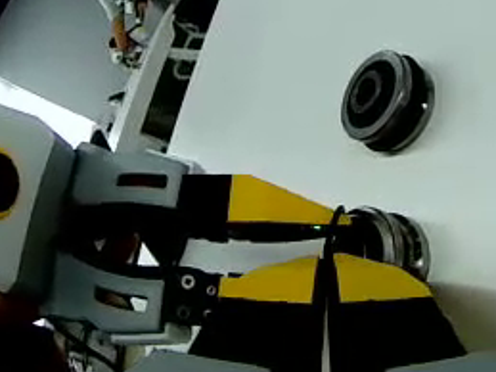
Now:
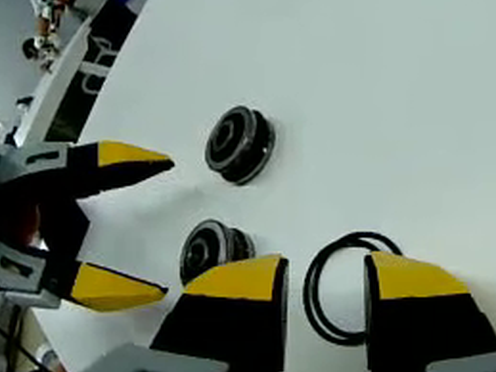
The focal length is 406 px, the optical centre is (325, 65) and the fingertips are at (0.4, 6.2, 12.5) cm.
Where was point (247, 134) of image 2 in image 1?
[402, 86]
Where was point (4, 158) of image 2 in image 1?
[86, 163]
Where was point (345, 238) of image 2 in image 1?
out of view
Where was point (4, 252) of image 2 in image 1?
[100, 280]
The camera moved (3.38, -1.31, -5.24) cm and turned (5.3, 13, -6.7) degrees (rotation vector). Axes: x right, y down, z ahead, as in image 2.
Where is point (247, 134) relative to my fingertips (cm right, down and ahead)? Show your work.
Same point in image 1: (402, 86)
Lens distortion: small
Corrected for the turn = (402, 86) rotated by (-5.3, -13, 6.7) degrees = (304, 127)
Parallax in x = 304 - 247 = 57 px
Pixels from centre = 304 - 325 = -21 px
Depth = (focal length * move right - pixels from centre * move ahead) / parallax = (406 * 3.38 - (-21) * (-5.24)) / 57 = (1372.28 - 110.04) / 57 = 1262.24 / 57 = 22.1 cm
Right of the camera: about -4.3 cm
Down from the camera: about 3.9 cm
Offset = (right, down, depth) - fingertips = (-4.3, 3.9, 22.1) - (0.4, 6.2, 12.5) = (-4.7, -2.3, 9.6) cm
Between the fingers? no
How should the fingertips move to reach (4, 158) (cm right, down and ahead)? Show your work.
Same point in image 1: (86, 163)
Lens distortion: too large to triangulate
Depth by eye: about 20.1 cm
Right of the camera: about -21.2 cm
Down from the camera: about 6.1 cm
Offset = (right, down, depth) - fingertips = (-21.2, 6.1, 20.1) - (0.4, 6.2, 12.5) = (-21.6, -0.1, 7.6) cm
Between the fingers? no
